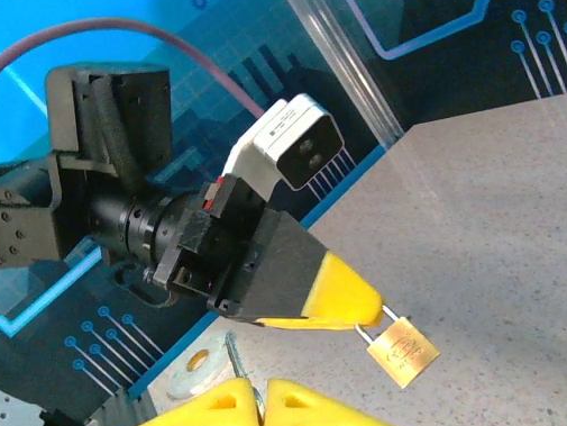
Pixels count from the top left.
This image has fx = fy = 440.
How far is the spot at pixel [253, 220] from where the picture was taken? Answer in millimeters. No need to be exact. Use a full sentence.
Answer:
Relative to the camera, the spot at pixel [253, 220] sits at a depth of 238 millimeters.
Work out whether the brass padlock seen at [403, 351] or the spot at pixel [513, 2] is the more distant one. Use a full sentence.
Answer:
Of the brass padlock seen at [403, 351] and the spot at pixel [513, 2], the camera is farther from the spot at pixel [513, 2].
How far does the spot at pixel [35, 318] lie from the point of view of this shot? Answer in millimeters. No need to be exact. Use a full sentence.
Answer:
The scene depth at the spot at pixel [35, 318] is 682 millimeters.
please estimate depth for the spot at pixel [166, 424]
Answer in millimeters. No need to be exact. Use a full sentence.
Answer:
The distance from the camera to the spot at pixel [166, 424] comes out to 69 millimeters.
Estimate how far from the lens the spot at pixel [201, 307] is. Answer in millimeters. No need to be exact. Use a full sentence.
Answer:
The range from the camera to the spot at pixel [201, 307] is 807 millimeters.
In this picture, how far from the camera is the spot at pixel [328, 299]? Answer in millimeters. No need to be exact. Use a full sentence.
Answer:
The camera sees the spot at pixel [328, 299] at a depth of 210 millimeters.
